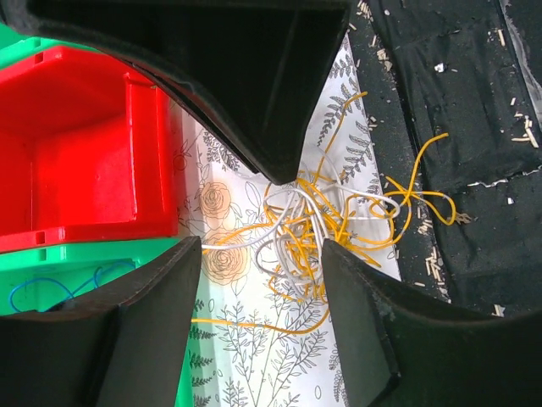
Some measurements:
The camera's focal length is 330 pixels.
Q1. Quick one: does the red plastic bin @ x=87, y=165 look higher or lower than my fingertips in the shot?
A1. higher

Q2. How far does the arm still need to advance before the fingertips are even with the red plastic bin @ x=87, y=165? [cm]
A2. 12.6 centimeters

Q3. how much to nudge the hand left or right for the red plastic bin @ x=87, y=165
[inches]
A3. left: 6.0 inches

